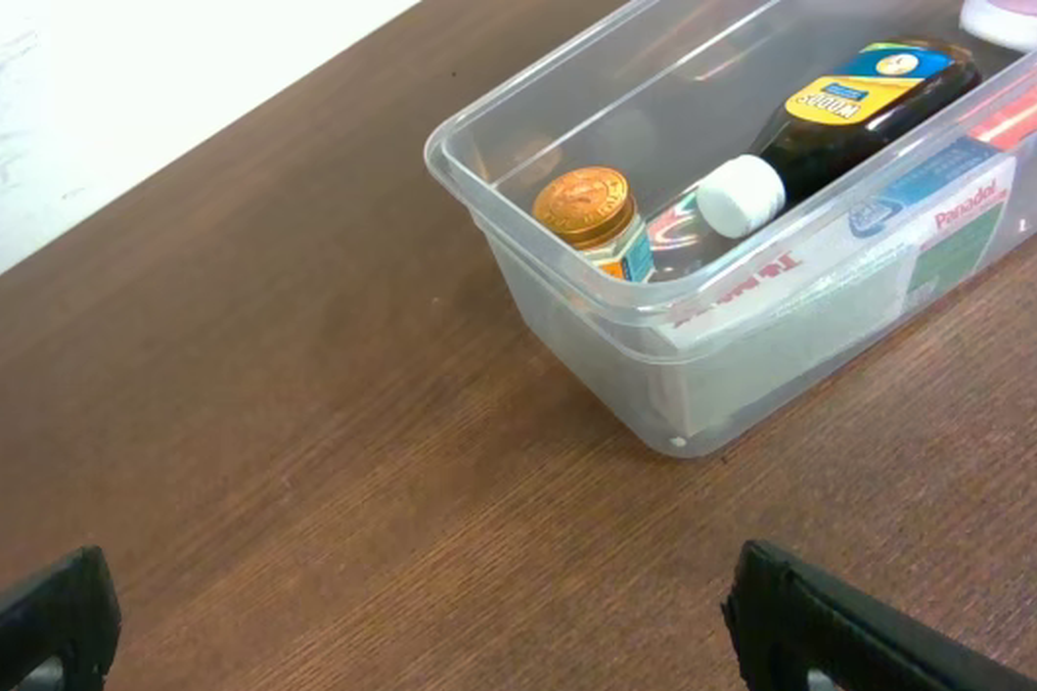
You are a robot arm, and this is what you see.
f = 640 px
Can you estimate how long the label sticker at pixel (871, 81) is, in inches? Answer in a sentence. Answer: The overall length of the label sticker at pixel (871, 81) works out to 2.2 in.
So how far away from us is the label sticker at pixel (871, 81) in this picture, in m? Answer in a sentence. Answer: The label sticker at pixel (871, 81) appears at a camera distance of 0.260 m.
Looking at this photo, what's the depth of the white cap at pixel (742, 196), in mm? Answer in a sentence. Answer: The white cap at pixel (742, 196) has a depth from the camera of 259 mm.
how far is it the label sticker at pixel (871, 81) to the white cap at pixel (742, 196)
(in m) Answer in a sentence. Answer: Measured point to point, the label sticker at pixel (871, 81) and the white cap at pixel (742, 196) are 0.074 m apart.
